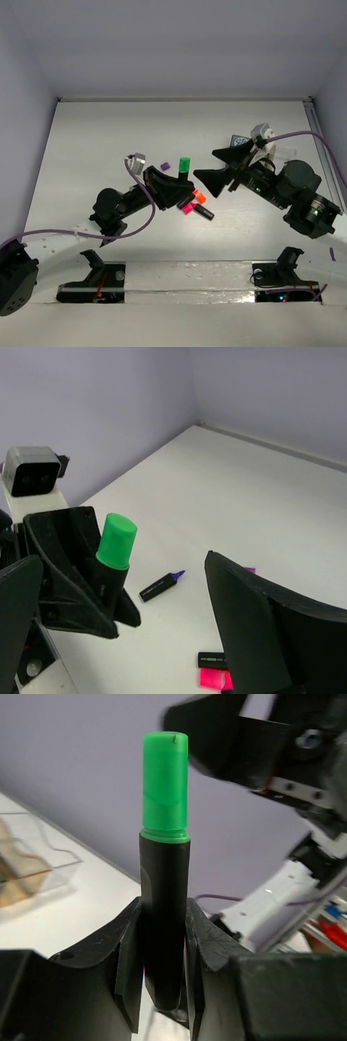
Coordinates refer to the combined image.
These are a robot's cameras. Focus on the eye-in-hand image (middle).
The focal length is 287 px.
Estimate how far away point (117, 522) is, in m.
0.193
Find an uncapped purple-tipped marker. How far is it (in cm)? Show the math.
Pixel: (161, 585)
Edge pixels: (141, 599), (184, 570)
Size in the image = √((184 − 141)² + (599 − 570)²) = 52 px
Physical size ≈ 10.1 cm
Depth = focal length × physical size ÷ size in the image = 287 × 10.1 ÷ 52 = 55.7 cm
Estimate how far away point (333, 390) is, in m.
0.559
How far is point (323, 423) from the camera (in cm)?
61.6
